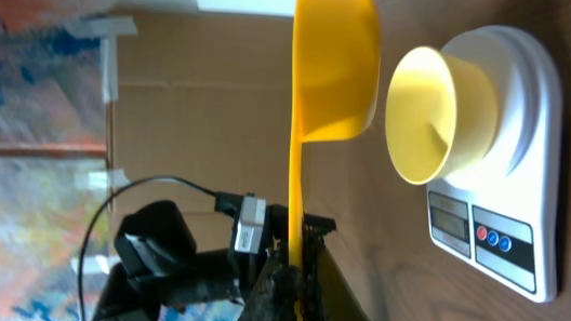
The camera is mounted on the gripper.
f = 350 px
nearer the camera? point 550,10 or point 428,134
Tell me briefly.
Point 550,10 sits closer.

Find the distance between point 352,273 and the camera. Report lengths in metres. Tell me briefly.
Around 0.72 m.

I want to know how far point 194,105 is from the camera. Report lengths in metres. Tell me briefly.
Around 1.04 m.

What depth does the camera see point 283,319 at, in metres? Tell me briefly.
About 0.07 m from the camera.

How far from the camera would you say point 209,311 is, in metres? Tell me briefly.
Depth: 1.10 m.

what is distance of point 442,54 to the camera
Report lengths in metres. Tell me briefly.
About 0.27 m from the camera.

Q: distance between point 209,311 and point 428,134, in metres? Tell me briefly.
Somewhere around 0.97 m.

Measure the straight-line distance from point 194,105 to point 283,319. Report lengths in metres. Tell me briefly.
Approximately 1.03 m.

